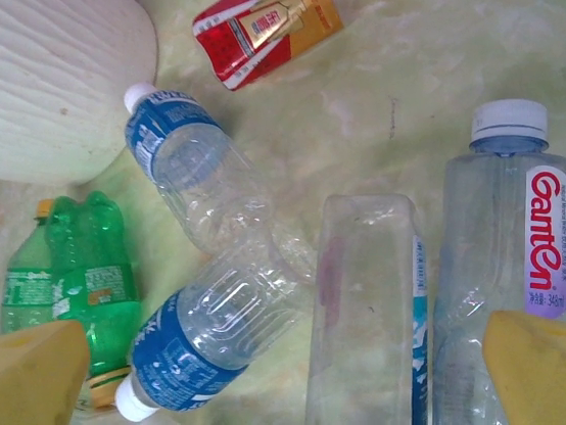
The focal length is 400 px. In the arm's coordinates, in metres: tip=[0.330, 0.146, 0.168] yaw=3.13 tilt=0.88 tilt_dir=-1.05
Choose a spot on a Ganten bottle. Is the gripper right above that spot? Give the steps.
Ganten bottle: at (509, 241)
Where the gripper would land: (406, 316)
Gap right in the image ~ 0.046 m
Gap up in the image ~ 0.030 m
Image right, in the arm's axes = (cos(yaw), sin(yaw)) = (cos(3.13), sin(3.13)) = (-1.000, 0.012)
Image up, in the arm's axes = (-sin(yaw), cos(yaw)) = (-0.012, -1.000)
Move = gap right * image right + gap up * image up = 0.046 * (-1.000, 0.012) + 0.030 * (-0.012, -1.000) = (-0.046, -0.029) m
Target = tip + move = (0.330, 0.146) + (-0.046, -0.029) = (0.284, 0.117) m
Length of the move = sqrt((-0.046)**2 + (-0.029)**2) = 0.054 m
Lined up (within 0.02 m)? 0.054 >= 0.02, so no
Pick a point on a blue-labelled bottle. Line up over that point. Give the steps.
Blue-labelled bottle: at (202, 343)
Where the gripper would land: (406, 316)
Gap right in the image ~ -0.110 m
Gap up in the image ~ -0.013 m
Image right, in the arm's axes = (cos(yaw), sin(yaw)) = (cos(3.13), sin(3.13)) = (-1.000, 0.012)
Image up, in the arm's axes = (-sin(yaw), cos(yaw)) = (-0.012, -1.000)
Move = gap right * image right + gap up * image up = -0.110 * (-1.000, 0.012) + (-0.013) * (-0.012, -1.000) = (0.110, 0.012) m
Target = tip + move = (0.330, 0.146) + (0.110, 0.012) = (0.440, 0.158) m
Length of the move = sqrt(0.110**2 + 0.012**2) = 0.111 m
Lined up already (within 0.02 m)? 0.111 >= 0.02, so no
